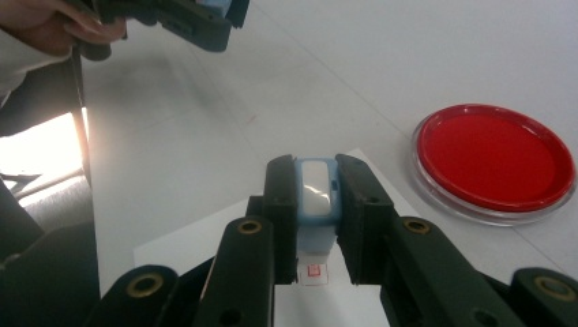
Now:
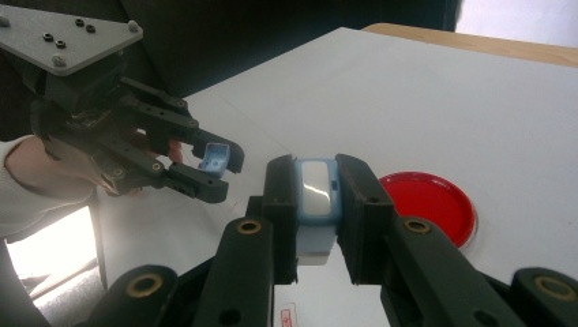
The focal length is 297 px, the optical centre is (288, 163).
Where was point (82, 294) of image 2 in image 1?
[74, 198]
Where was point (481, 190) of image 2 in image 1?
[576, 144]
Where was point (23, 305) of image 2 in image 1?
[2, 203]
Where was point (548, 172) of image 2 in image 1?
out of view
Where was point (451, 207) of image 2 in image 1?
[543, 160]
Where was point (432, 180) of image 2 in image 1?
[521, 123]
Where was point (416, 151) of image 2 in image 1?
[488, 86]
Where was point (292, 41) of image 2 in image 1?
out of view
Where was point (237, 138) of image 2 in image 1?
[259, 42]
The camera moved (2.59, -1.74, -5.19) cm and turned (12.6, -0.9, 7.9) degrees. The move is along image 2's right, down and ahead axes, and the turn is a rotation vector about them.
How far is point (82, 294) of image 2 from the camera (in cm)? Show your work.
Same point in image 1: (74, 198)
Lens distortion: small
With the camera's turn undone = (74, 198) rotated by (-12.6, 0.9, -7.9) degrees = (80, 297)
Shift in y = 297 - 294 = 3 px, too small to triangulate
Depth ≈ 108.7 cm
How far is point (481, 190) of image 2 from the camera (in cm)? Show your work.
Same point in image 1: (576, 144)
Lens distortion: small
With the camera's turn undone = (576, 144) rotated by (-12.6, 0.9, -7.9) degrees = (583, 169)
Shift in x = 583 - 481 = 102 px
Pixels from centre = 583 - 288 = 295 px
Depth = (focal length × move right - pixels from centre × move ahead) / shift = (297 × 2.59 - 295 × (-5.19)) / 102 = (769.23 - (-1531.05)) / 102 = 2300.28 / 102 = 22.6 cm
